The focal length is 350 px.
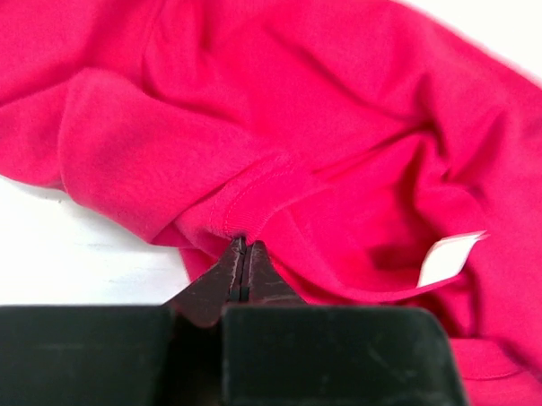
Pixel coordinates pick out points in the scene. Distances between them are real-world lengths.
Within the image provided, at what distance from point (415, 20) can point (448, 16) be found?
37 mm

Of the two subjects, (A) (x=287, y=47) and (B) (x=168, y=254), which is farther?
(B) (x=168, y=254)

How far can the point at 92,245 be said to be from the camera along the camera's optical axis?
0.19 m

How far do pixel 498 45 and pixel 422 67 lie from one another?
0.228 ft

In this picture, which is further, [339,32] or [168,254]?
[168,254]

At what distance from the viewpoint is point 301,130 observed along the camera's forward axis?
0.621 feet

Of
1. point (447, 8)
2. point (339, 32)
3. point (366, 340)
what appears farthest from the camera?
point (447, 8)

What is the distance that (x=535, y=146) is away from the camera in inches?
7.93

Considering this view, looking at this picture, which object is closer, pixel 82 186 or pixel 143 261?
pixel 82 186

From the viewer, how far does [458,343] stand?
18.3cm

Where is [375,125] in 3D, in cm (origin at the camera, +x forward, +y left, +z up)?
(19.1, -5.6, 4.2)

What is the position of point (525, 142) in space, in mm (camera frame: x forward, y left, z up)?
(199, -142, 34)

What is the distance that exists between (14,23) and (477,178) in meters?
0.24

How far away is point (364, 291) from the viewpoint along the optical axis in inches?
6.73

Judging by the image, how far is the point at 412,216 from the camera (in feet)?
0.65

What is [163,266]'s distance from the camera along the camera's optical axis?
0.20m

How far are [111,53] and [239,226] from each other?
106 millimetres

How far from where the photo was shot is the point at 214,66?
0.18 m

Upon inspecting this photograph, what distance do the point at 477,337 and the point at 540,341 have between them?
0.095 feet

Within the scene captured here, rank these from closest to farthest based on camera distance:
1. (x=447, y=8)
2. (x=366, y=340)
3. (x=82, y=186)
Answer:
(x=366, y=340), (x=82, y=186), (x=447, y=8)

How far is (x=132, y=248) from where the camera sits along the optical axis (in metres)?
0.20

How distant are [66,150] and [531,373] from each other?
0.840 ft

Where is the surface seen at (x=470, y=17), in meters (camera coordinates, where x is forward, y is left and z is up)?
(0.202, -0.113, 0.105)
